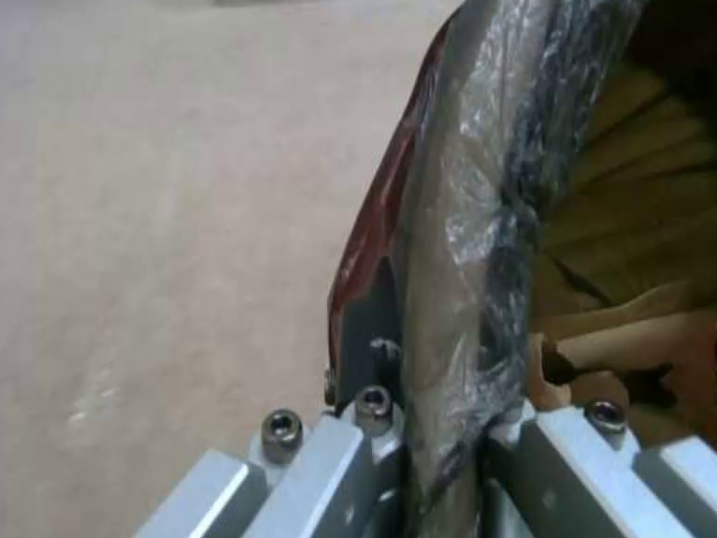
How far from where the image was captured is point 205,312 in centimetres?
59.4

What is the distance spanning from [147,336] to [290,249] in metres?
0.21

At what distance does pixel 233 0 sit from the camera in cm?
119.4

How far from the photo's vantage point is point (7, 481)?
1.529 feet

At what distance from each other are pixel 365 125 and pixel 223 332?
41.3 cm

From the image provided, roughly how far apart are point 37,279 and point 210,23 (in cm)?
66.9

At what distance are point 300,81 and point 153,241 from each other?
0.41 meters

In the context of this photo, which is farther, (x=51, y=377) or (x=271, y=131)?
(x=271, y=131)

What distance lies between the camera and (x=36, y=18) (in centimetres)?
116.5

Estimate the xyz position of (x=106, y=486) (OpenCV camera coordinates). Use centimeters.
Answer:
(-26.2, 16.9, 46.3)

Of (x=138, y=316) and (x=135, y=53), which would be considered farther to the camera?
(x=135, y=53)

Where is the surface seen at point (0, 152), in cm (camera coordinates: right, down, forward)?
(-65.6, -16.0, 81.9)

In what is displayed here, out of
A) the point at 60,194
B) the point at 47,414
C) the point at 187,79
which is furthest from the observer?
the point at 187,79

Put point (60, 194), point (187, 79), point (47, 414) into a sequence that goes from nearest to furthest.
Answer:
point (47, 414) → point (60, 194) → point (187, 79)

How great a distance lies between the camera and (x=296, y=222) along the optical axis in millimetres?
692

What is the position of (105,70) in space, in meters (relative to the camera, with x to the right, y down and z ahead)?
(-0.554, -0.324, 0.989)

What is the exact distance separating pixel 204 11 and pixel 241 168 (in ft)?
1.85

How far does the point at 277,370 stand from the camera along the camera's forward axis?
541mm

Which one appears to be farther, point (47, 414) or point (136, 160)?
point (136, 160)

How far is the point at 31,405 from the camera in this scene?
51.7 cm

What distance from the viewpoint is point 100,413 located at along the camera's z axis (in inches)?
20.09

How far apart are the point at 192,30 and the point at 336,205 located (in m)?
0.64

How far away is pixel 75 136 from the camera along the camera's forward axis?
84.3cm
